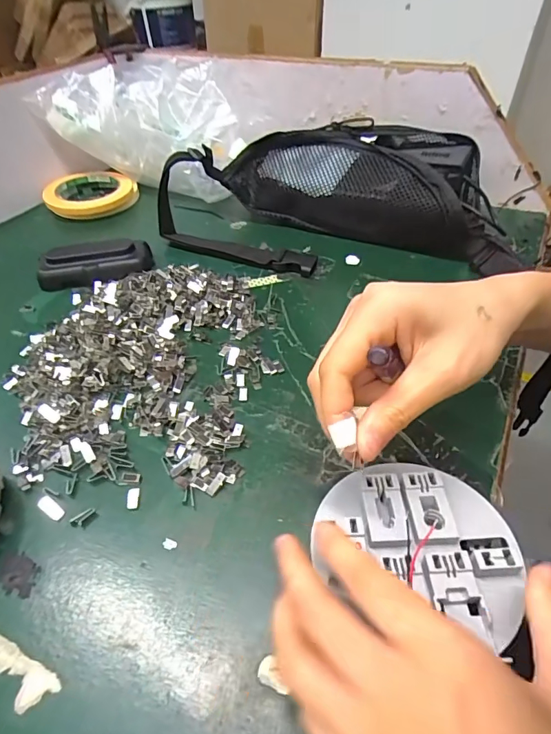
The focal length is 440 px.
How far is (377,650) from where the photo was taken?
151 mm

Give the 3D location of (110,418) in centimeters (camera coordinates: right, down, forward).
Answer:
(-11.5, 3.6, 30.7)

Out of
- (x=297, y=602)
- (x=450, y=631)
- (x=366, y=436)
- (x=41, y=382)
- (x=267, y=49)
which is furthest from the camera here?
(x=267, y=49)

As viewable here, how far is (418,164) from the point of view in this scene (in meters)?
0.417

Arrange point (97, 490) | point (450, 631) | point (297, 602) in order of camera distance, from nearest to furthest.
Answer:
point (450, 631), point (297, 602), point (97, 490)

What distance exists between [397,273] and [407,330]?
0.266 meters

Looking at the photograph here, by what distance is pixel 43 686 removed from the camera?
0.198m

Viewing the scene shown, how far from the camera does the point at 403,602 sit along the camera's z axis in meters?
0.159

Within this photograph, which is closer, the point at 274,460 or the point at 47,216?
the point at 274,460

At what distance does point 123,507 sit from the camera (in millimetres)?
258

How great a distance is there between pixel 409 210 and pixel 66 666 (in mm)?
421

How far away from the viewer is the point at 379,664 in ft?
0.486

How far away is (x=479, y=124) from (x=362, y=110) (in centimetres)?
13.2

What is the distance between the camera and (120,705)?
191mm

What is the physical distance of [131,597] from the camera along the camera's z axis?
0.739ft

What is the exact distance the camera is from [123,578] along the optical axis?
233mm

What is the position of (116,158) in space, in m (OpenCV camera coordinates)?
(-0.202, -0.263, 0.555)

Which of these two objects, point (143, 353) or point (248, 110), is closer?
point (143, 353)

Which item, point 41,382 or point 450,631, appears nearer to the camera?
point 450,631

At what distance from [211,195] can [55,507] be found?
431mm

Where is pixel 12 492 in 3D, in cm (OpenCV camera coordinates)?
(-16.2, 7.7, 27.0)

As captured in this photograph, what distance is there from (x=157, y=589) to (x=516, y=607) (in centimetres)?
17.5

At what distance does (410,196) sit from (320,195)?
9.2 centimetres
